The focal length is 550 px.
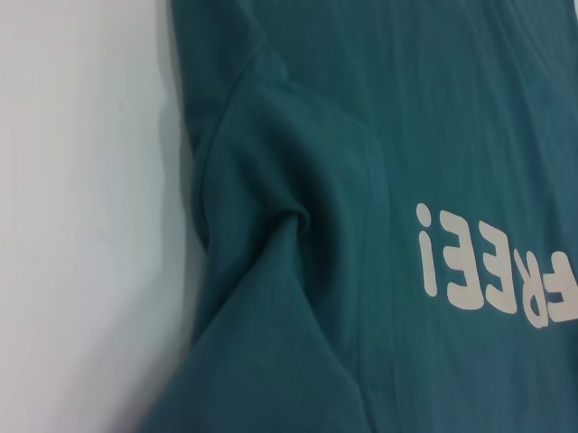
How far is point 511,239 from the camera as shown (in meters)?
0.344

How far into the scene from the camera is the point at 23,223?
0.509ft

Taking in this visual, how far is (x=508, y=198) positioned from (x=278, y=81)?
202 mm

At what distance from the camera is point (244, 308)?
0.176 meters

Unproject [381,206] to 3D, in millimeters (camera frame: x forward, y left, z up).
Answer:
(254, -46, 7)

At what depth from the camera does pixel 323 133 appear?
231 millimetres

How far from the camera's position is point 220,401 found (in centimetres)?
16.5

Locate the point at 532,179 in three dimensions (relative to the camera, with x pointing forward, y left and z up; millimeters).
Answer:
(392, -176, 29)

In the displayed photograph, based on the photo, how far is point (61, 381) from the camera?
150 mm

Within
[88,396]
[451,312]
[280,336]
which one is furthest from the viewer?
[451,312]

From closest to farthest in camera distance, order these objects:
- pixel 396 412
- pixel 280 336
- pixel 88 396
pixel 88 396, pixel 280 336, pixel 396 412

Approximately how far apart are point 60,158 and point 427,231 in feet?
0.603

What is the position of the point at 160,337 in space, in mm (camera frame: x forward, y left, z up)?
(172, 38, -37)

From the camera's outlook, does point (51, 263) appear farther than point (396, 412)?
No

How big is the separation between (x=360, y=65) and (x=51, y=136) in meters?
0.169

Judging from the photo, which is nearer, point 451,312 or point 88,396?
point 88,396

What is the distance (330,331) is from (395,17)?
20.9 centimetres

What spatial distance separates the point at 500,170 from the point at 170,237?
0.255 metres

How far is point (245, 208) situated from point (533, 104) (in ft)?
1.064

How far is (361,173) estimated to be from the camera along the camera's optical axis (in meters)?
0.244

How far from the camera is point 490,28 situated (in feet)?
1.373

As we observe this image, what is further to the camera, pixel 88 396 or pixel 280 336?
pixel 280 336

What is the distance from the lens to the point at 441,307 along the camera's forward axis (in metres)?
0.271
